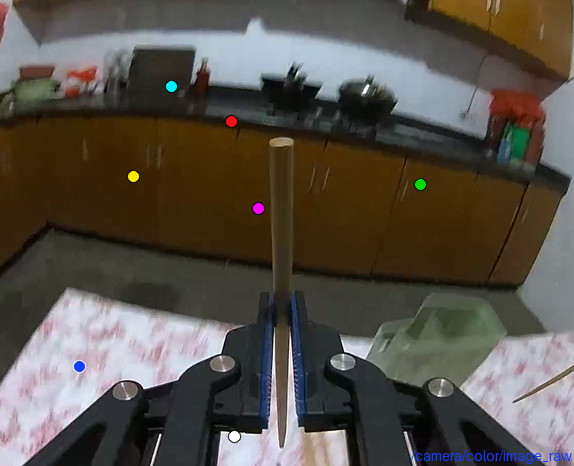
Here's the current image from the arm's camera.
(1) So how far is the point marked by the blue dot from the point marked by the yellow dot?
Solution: 1.23 m
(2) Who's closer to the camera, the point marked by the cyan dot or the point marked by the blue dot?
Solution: the point marked by the blue dot
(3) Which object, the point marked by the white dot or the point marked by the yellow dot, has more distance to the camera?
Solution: the point marked by the yellow dot
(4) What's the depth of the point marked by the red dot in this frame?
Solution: 1.24 m
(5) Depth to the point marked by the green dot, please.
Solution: 1.37 m
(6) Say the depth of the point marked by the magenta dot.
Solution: 1.43 m
